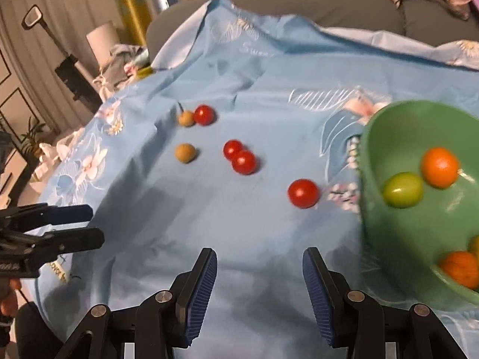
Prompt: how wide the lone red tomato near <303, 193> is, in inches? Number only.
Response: 1.1

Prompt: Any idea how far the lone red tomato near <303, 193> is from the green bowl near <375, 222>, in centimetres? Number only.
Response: 8.0

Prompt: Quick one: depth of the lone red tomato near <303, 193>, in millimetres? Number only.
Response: 210

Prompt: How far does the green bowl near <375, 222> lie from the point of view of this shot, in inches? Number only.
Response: 5.6

